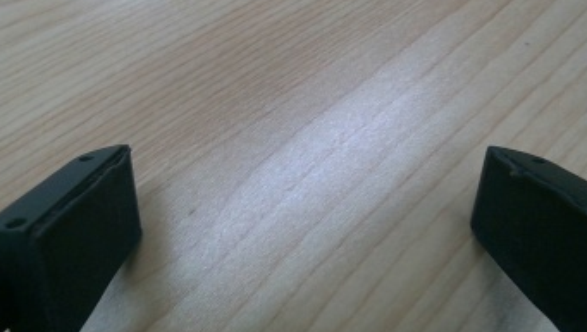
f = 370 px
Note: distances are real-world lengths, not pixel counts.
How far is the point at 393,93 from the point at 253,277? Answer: about 2.7 inches
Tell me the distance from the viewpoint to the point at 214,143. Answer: about 4.2 inches
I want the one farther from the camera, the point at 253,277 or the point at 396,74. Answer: the point at 396,74
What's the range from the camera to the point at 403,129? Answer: about 4.4 inches
